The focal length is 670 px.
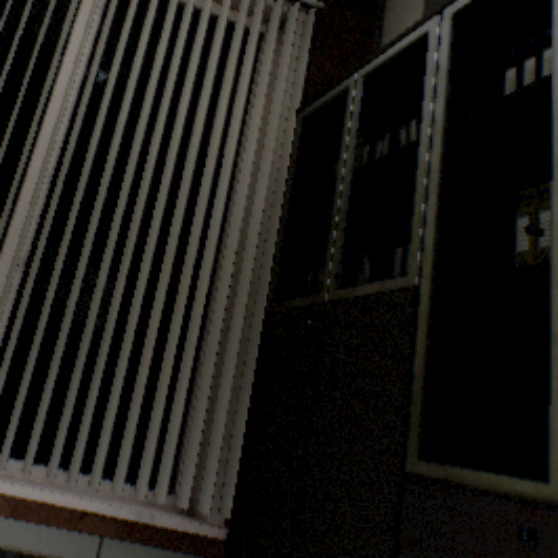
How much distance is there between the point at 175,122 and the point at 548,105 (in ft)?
6.11

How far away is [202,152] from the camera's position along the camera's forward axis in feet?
12.1

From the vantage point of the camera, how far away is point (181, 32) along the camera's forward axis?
11.1ft

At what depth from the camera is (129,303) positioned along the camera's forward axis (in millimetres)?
3389

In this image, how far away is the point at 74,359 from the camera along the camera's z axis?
323 cm

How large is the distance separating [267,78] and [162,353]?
1546 mm

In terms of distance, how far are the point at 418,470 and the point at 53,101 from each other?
2394 mm

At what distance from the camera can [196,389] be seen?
11.3 feet

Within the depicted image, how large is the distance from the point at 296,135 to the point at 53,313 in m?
1.49

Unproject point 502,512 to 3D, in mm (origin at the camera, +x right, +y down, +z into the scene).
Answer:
(488, 513, 1785)

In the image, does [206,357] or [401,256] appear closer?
[401,256]

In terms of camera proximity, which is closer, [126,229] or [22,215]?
[22,215]

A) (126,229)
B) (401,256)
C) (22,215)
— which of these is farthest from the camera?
(126,229)

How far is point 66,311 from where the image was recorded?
9.74ft

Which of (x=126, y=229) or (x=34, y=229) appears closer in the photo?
(x=34, y=229)

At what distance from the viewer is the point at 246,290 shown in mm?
3333

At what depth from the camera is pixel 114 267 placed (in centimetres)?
337

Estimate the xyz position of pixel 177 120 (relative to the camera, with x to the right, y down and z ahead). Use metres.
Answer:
(-0.53, -0.82, 3.33)

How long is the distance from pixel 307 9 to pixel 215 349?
6.70 feet

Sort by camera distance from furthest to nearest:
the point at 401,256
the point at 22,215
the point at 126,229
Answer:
1. the point at 126,229
2. the point at 22,215
3. the point at 401,256

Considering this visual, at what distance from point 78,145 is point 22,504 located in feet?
5.56

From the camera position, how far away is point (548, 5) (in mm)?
2391

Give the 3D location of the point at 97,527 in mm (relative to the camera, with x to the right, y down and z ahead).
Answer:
(-804, 1042, 3026)
